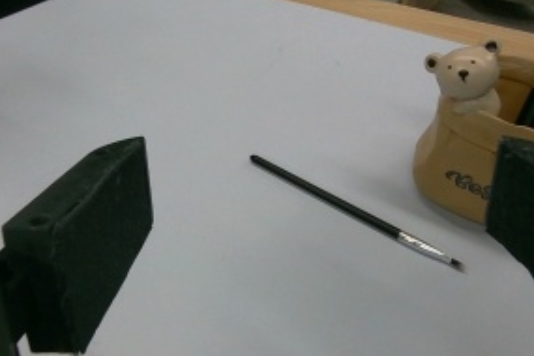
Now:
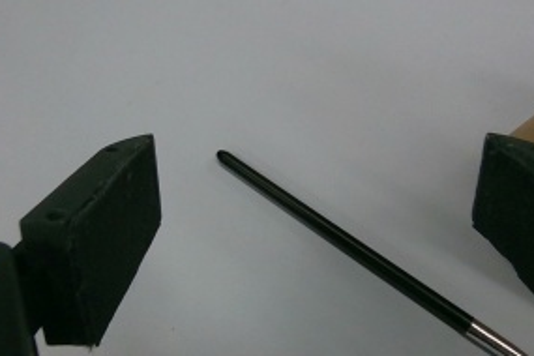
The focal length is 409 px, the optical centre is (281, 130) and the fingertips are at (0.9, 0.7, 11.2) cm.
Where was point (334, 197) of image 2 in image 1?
[326, 179]
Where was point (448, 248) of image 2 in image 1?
[394, 201]
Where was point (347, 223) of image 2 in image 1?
[336, 191]
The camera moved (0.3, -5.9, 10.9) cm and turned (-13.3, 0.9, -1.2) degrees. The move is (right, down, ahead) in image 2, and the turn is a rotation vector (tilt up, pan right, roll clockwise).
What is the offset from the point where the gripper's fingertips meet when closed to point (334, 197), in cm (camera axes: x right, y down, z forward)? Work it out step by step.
Match in image 1: (326, 179)
Lens distortion: small
With the camera's turn undone = (326, 179) rotated by (13.3, -0.9, 1.2) degrees = (319, 84)
Disparity in y = 84 − 197 = -113 px
Pixels from centre = 84 − 130 = -46 px
Depth = (focal length × move down − pixels from centre × move ahead) / disparity = (409 × (-5.9) − (-46) × 10.9) / (-113) = (-2413.1 − (-501.4)) / (-113) = -1911.7 / (-113) = 16.9 cm
Right of the camera = (x − centre x) × depth / focal length = (334 − 281) × 16.9 / 409 = 2.2 cm
Down from the camera = (y − centre y) × depth / focal length = (197 − 130) × 16.9 / 409 = 2.8 cm
Offset = (right, down, depth) − fingertips = (2.2, 2.8, 16.9) − (0.9, 0.7, 11.2) = (1.3, 2.1, 5.7) cm
Would closing now pinch that exact spot? no
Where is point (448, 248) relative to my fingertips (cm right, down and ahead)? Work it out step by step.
Match in image 1: (394, 201)
Lens distortion: small
With the camera's turn undone = (394, 201) rotated by (13.3, -0.9, 1.2) degrees = (385, 107)
Disparity in y = 107 − 248 = -141 px
Pixels from centre = 107 − 130 = -23 px
Depth = (focal length × move down − pixels from centre × move ahead) / disparity = (409 × (-5.9) − (-23) × 10.9) / (-141) = (-2413.1 − (-250.7)) / (-141) = -2162.4 / (-141) = 15.3 cm
Right of the camera = (x − centre x) × depth / focal length = (448 − 281) × 15.3 / 409 = 6.2 cm
Down from the camera = (y − centre y) × depth / focal length = (248 − 130) × 15.3 / 409 = 4.4 cm
Offset = (right, down, depth) − fingertips = (6.2, 4.4, 15.3) − (0.9, 0.7, 11.2) = (5.3, 3.7, 4.1) cm
Would closing now pinch that exact spot? no
